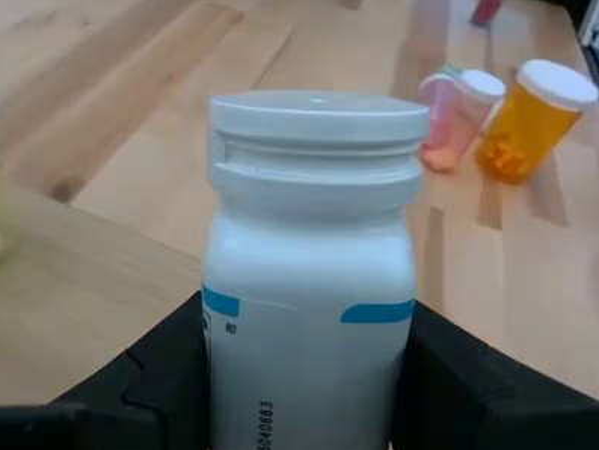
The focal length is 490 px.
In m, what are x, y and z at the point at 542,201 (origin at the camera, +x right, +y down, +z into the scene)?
(0.155, -0.015, 0.335)

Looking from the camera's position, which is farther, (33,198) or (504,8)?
(504,8)

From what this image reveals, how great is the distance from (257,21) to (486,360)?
1.313ft

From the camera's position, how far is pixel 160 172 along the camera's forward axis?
26.3cm

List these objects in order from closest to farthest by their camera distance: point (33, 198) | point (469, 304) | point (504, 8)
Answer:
point (33, 198)
point (469, 304)
point (504, 8)

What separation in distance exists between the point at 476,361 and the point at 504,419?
0.051 feet

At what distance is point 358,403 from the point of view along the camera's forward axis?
7.9cm

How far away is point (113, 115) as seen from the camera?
11.28 inches

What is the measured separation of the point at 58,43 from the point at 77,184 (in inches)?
5.81

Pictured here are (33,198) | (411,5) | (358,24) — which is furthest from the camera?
(411,5)

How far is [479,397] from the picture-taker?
63 millimetres

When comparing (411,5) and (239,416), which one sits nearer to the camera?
(239,416)

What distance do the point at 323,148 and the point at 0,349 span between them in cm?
11.9

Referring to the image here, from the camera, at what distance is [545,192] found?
1.124ft

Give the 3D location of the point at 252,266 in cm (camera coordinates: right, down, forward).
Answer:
(-0.7, 0.6, 7.4)

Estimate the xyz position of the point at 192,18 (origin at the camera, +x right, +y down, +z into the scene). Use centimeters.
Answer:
(-8.9, -17.0, 39.6)

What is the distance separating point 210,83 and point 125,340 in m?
0.233

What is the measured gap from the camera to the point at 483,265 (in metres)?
0.279

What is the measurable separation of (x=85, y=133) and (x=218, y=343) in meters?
0.232

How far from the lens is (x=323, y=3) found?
48.0 centimetres

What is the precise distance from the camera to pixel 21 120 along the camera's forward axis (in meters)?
0.264

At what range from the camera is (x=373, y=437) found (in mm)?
84

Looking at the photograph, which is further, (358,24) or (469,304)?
(358,24)
